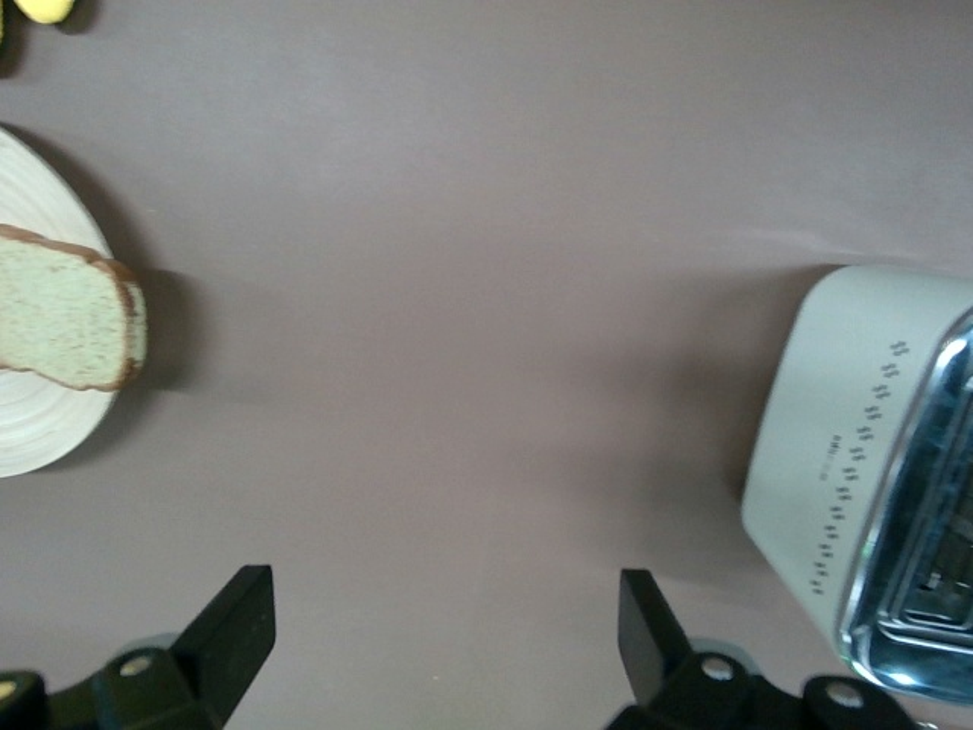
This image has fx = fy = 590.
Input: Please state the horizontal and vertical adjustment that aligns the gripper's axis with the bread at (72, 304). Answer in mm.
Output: left: 304 millimeters; up: 74 millimeters
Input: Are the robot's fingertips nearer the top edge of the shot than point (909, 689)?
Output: yes
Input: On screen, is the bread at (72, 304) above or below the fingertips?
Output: above
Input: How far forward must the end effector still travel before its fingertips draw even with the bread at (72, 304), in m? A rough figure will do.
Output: 0.29 meters
